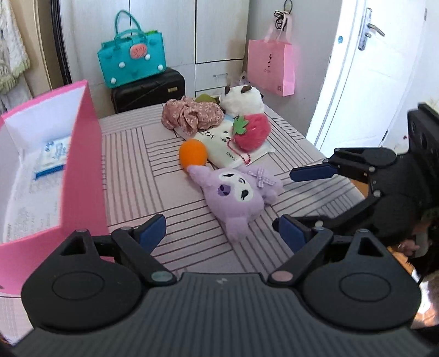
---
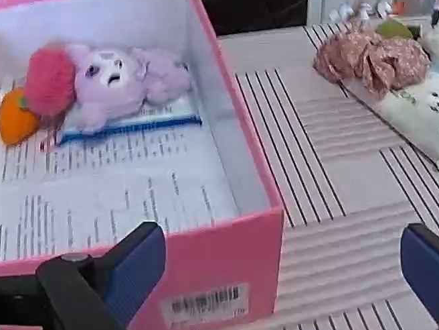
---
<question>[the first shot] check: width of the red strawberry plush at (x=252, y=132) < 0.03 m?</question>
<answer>no</answer>
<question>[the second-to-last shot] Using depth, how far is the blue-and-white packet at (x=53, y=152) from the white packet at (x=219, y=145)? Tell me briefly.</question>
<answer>0.294 m or so.</answer>
